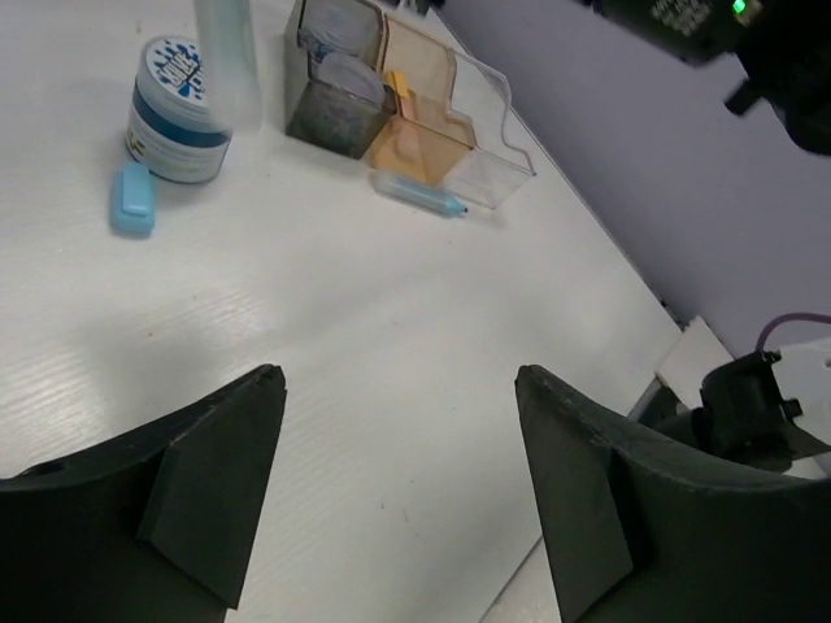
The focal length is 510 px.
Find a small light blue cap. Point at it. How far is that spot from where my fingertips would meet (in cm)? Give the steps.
Where the fingertips would meet: pixel (399, 374), depth ≈ 14.9 cm
Small light blue cap: pixel (131, 208), depth ≈ 30.4 cm
Forward = object depth − fingertip depth = 30.4 − 14.9 = 15.5 cm
Right of the fingertips ≈ -16.7 cm
Down from the fingertips ≈ -8.3 cm
Distance = √(forward² + right² + down²) = √(15.5² + (-16.7)² + (-8.3)²) = 24.2 cm
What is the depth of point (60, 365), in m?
0.26
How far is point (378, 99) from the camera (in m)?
0.42
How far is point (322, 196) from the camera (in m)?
0.42
